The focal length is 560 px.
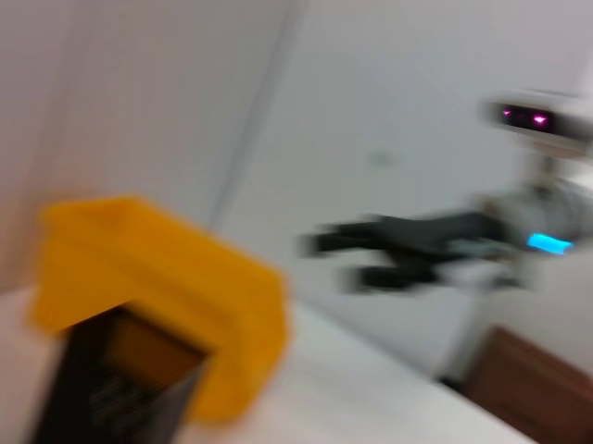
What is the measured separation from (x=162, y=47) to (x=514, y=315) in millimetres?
2482

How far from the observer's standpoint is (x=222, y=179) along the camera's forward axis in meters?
0.865

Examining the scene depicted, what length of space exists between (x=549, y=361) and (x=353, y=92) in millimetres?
2125

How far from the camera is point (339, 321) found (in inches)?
33.90

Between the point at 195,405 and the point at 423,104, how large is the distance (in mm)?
525

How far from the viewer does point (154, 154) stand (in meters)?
0.661

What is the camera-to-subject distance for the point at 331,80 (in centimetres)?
82.1

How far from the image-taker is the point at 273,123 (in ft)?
2.798

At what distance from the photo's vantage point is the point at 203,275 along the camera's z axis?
575 mm

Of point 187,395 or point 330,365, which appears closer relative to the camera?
point 187,395

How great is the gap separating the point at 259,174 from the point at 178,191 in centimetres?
15.6

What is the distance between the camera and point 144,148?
0.636 meters

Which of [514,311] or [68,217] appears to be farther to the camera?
[514,311]

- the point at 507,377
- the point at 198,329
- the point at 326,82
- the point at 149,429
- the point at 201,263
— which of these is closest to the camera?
the point at 149,429

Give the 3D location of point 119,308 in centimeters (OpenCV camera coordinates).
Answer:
(-11.8, 5.9, 39.5)

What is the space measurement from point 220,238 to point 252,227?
0.186 ft

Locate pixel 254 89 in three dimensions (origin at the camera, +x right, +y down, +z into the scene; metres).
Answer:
(-0.052, -0.198, 0.824)

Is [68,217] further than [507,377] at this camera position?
No

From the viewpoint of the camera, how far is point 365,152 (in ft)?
2.691

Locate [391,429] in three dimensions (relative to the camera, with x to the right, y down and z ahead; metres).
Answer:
(0.112, 0.229, 0.632)

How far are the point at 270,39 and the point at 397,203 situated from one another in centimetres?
29.7

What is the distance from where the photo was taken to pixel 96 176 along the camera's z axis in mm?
583

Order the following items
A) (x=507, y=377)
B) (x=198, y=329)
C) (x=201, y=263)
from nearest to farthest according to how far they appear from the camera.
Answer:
1. (x=198, y=329)
2. (x=201, y=263)
3. (x=507, y=377)
